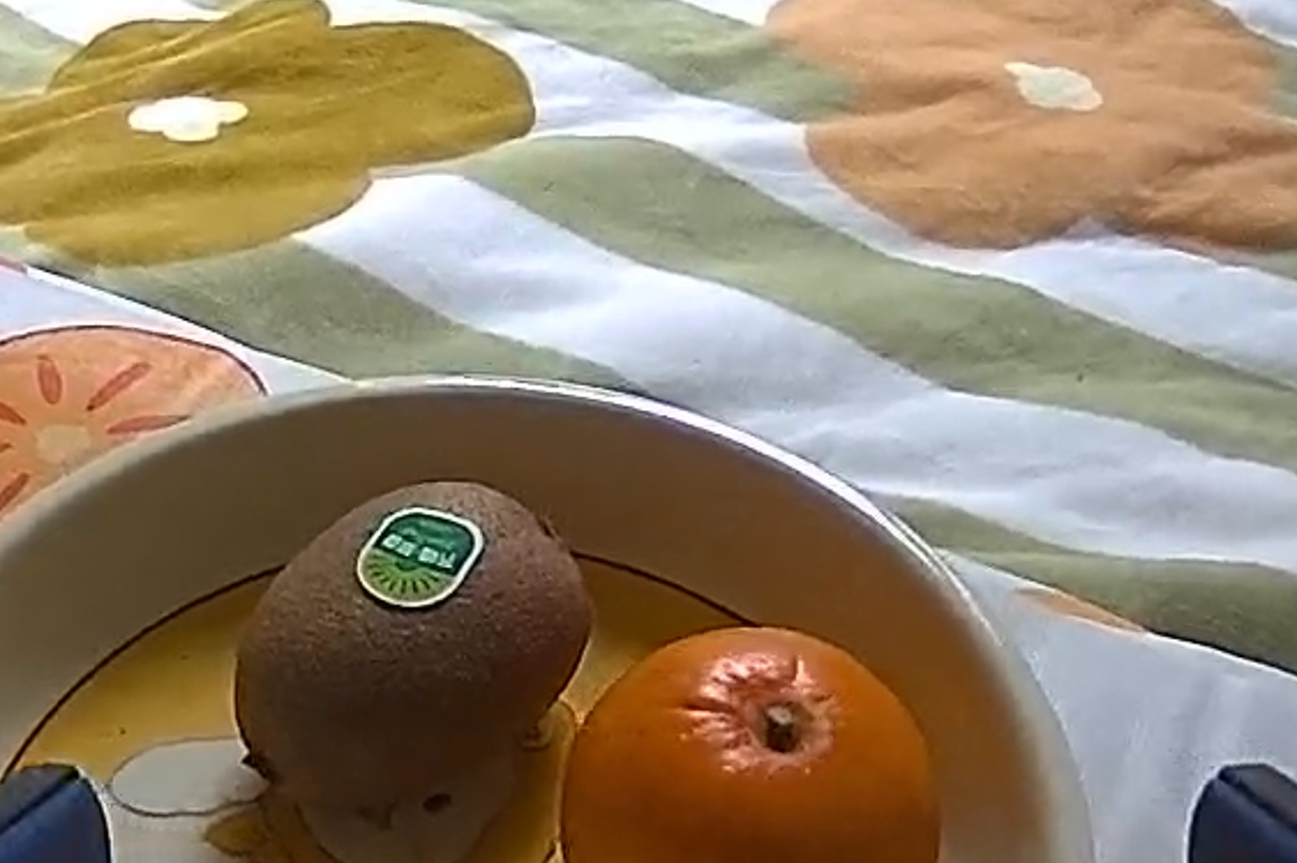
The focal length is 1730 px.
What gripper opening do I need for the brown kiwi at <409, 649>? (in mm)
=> Approximately 60 mm
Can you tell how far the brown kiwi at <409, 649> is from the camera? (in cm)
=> Approximately 26.7 cm
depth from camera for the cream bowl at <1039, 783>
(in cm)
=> Approximately 25.7 cm
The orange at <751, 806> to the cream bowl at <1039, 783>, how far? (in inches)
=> Approximately 2.0 in
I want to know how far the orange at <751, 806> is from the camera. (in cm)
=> Approximately 23.8 cm
